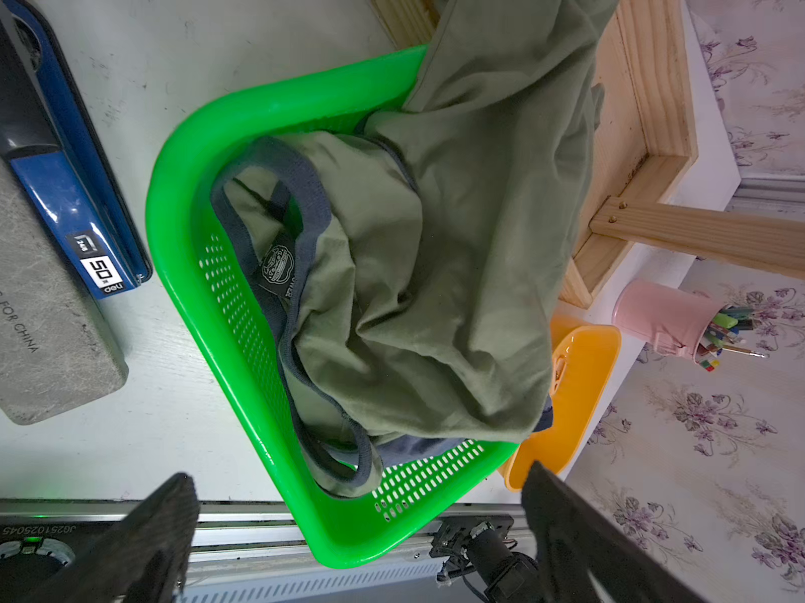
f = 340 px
In the gripper frame, the vertical correction needed to align with the green basket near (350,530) is 0.235 m down.
Ignoring sideways offset, the green basket is ahead of the fingertips along the gripper's axis by 0.127 m.
The side of the gripper that the green basket is on is the left.
